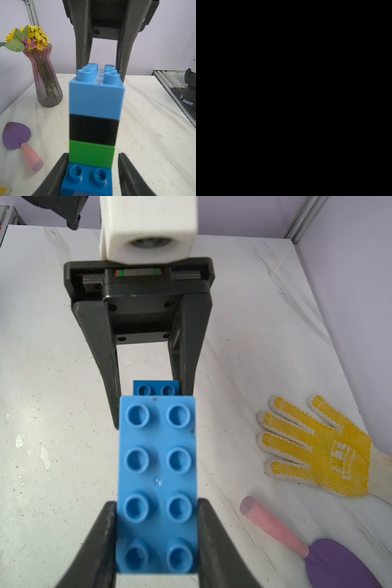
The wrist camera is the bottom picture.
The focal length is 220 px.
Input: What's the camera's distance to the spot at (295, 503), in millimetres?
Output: The depth is 369 mm.
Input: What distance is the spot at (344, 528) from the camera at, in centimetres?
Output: Close to 37.4 cm.
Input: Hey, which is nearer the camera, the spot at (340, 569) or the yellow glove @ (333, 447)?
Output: Looks like the spot at (340, 569).
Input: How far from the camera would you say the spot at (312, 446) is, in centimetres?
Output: Estimated at 40.4 cm.
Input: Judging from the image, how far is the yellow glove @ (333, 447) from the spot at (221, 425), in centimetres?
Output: Best guess: 18.5 cm.
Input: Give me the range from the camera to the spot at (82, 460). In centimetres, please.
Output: It's 30.7 cm away.
